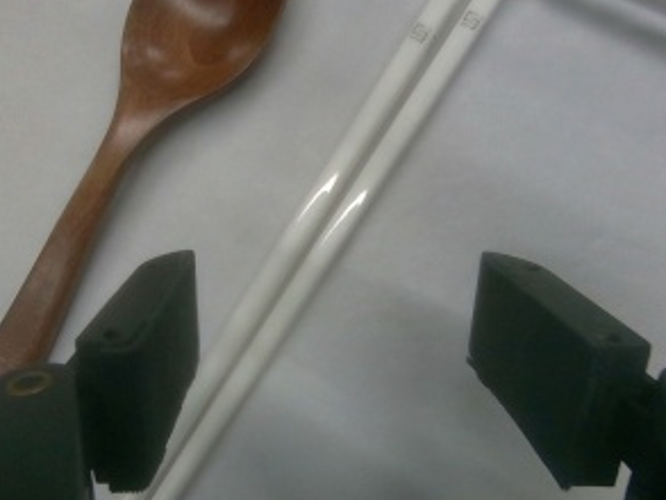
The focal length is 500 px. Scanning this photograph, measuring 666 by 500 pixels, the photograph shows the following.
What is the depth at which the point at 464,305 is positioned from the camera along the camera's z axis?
0.421ft

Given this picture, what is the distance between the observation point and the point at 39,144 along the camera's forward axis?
5.33 inches

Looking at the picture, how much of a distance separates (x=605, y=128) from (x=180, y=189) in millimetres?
117

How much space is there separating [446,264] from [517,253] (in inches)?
0.72

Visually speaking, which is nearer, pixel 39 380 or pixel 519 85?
pixel 39 380

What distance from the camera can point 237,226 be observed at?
0.431ft

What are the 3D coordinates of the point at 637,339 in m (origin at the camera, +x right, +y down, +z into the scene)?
(0.041, 0.012, 0.070)

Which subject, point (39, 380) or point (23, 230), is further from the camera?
point (23, 230)

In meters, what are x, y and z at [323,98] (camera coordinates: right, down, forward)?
(-0.003, -0.043, 0.140)

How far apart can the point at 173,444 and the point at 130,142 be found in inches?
3.06

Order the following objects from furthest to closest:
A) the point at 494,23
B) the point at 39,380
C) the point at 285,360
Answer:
the point at 494,23, the point at 285,360, the point at 39,380

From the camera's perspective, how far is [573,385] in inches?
2.82

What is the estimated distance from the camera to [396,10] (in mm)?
147

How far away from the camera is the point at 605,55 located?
14.4 centimetres

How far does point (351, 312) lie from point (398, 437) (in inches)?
1.26

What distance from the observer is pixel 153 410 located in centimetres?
6.8

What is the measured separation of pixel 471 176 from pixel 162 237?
8.5 centimetres

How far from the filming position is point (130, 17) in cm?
13.0

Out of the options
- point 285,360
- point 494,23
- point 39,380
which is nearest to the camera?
point 39,380

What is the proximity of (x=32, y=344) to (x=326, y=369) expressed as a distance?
73mm

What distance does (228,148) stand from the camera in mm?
136

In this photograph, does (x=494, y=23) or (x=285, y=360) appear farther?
(x=494, y=23)

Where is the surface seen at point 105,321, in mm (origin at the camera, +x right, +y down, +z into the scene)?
(-33, 10, 69)
